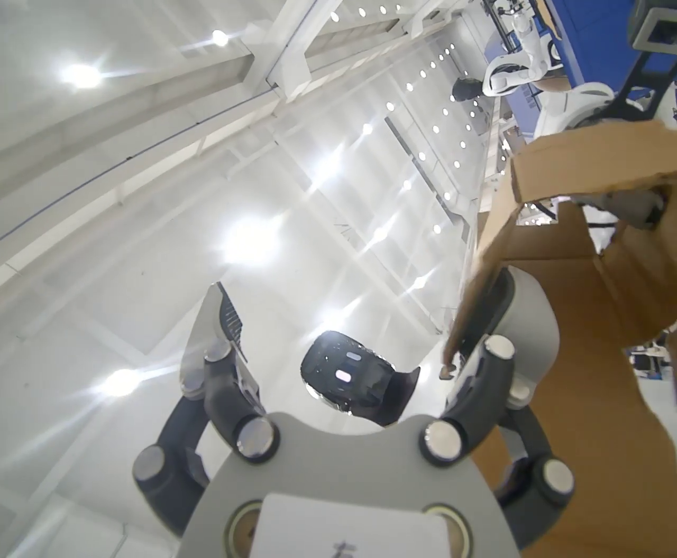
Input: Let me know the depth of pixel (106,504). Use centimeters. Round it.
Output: 303 centimeters.
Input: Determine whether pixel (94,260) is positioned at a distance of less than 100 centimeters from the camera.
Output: Nope.
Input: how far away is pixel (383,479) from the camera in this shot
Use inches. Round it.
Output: 2 inches.
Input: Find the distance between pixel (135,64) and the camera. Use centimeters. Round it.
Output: 308 centimeters.
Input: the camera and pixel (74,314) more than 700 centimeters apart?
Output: Nope.
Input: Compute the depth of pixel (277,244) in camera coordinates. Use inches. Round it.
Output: 171 inches.
